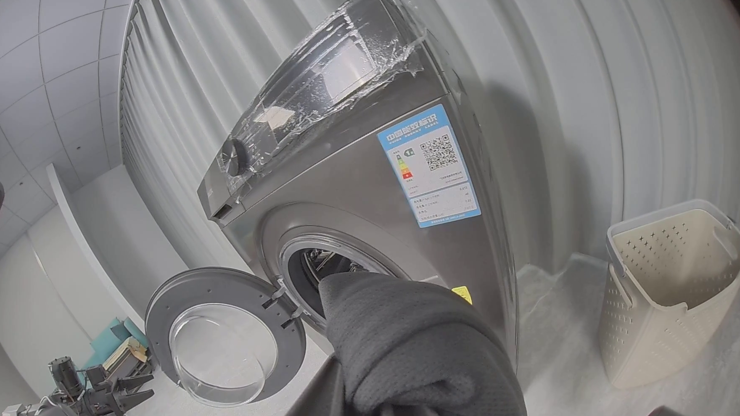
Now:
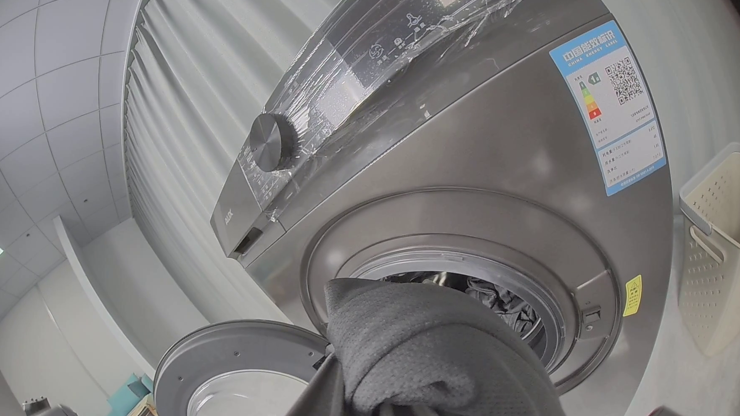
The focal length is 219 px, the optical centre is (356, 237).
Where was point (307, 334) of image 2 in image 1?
[261, 282]
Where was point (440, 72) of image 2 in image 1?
[317, 140]
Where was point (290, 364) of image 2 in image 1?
[247, 302]
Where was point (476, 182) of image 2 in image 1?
[341, 204]
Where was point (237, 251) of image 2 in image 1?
[215, 216]
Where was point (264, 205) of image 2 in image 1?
[232, 192]
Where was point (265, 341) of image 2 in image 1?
[229, 284]
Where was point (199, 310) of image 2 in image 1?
[182, 259]
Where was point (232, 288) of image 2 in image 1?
[215, 241]
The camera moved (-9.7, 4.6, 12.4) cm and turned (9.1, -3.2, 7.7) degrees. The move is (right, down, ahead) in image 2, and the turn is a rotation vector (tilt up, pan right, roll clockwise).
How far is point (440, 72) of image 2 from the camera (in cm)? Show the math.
Same point in image 1: (317, 140)
Lens distortion: too large to triangulate
Estimated depth: about 11.9 cm
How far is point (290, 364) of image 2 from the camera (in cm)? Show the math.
Same point in image 1: (247, 302)
Lens distortion: too large to triangulate
Estimated depth: about 33.9 cm
